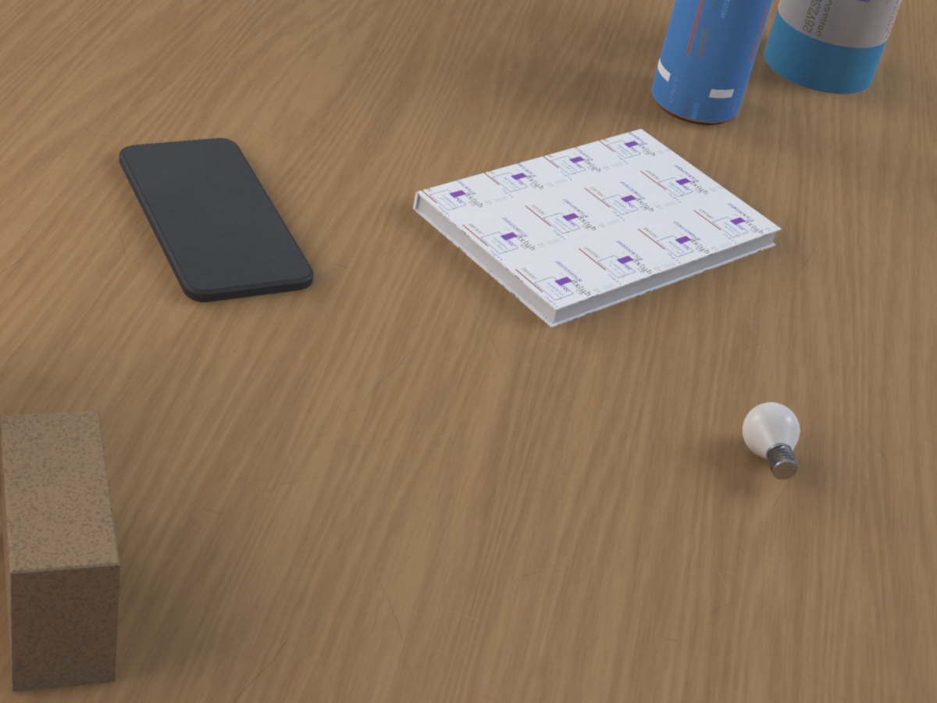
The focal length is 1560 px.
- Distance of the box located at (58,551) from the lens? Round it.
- 61 centimetres
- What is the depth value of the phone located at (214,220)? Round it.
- 92 centimetres
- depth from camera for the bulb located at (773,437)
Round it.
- 82 centimetres
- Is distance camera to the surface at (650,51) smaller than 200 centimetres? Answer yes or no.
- yes
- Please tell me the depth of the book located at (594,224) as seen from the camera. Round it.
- 97 centimetres
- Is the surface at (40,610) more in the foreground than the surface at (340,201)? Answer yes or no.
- yes
